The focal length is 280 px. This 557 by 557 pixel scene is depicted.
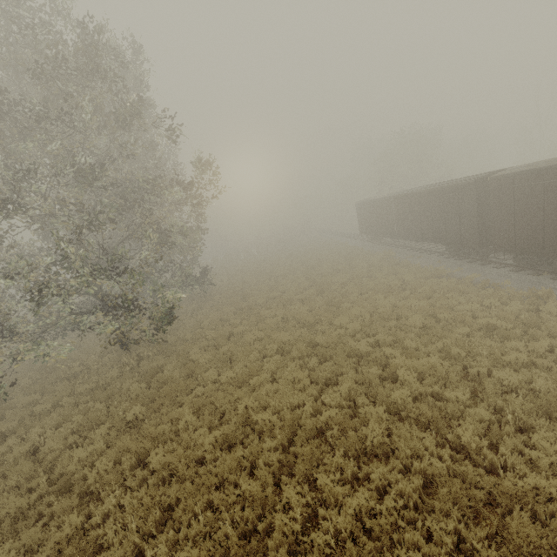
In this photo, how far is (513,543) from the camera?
4.11 metres

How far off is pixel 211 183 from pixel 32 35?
311 inches

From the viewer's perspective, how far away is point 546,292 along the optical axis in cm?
1099

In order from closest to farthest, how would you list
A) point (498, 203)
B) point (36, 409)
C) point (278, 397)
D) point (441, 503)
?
point (441, 503) < point (278, 397) < point (36, 409) < point (498, 203)

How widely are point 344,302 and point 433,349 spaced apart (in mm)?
6598

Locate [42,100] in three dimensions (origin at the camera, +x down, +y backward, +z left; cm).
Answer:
(-634, -991, 841)

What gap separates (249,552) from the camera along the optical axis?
195 inches

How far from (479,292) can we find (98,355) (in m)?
19.8

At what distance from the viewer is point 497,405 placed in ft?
22.6

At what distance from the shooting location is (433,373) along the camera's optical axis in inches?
322

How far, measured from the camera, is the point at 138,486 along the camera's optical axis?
691 centimetres

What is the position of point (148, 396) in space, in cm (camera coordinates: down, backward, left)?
(425, -1005, 469)

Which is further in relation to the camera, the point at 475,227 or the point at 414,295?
the point at 475,227

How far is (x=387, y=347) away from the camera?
10047 millimetres

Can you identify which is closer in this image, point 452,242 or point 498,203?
point 498,203

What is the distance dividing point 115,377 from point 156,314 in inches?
129

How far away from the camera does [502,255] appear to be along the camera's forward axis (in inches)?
661

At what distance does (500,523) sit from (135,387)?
1107 centimetres

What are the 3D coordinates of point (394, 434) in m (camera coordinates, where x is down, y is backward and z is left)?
(3.68, -6.57, -2.74)

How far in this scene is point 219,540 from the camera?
5.17 metres

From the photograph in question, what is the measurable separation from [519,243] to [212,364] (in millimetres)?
14797

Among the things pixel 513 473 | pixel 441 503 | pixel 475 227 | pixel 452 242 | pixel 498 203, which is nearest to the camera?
pixel 441 503
